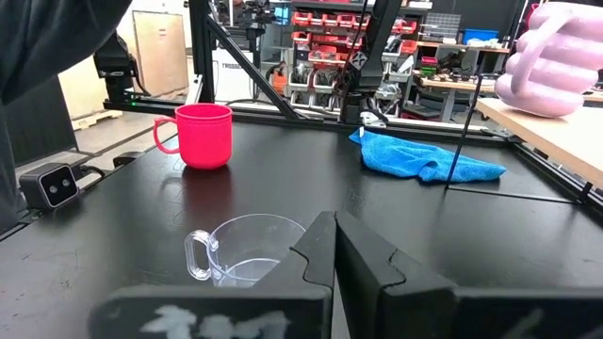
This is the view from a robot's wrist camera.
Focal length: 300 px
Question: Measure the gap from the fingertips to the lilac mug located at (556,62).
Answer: Around 13.7in, I'd say.

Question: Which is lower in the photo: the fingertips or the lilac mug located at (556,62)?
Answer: In the photo, the fingertips appear lower than the lilac mug located at (556,62).

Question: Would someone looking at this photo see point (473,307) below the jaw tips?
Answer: Yes.

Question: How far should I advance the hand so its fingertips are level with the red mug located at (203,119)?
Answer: The red mug located at (203,119): 13.8in.

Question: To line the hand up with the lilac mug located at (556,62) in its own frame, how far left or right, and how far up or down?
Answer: The gripper should go 9.9in to the right and 2.0in up.

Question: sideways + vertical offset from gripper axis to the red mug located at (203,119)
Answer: The in-plane displacement from the gripper axis to the red mug located at (203,119) amounts to 6.2in to the left and 1.2in down.

